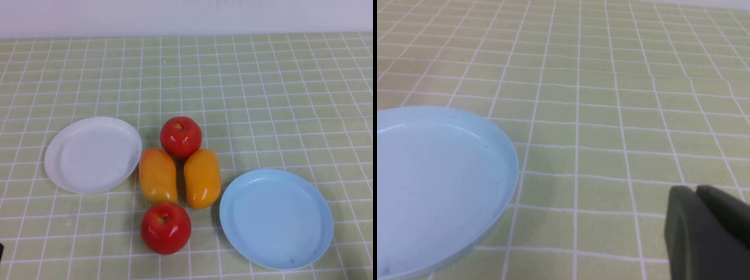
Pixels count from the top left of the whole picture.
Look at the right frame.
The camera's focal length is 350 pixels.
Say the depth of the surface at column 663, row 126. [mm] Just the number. 413
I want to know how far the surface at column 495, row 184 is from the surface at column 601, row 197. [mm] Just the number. 97
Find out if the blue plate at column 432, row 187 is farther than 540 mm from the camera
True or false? False
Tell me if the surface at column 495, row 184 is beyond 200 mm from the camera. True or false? True
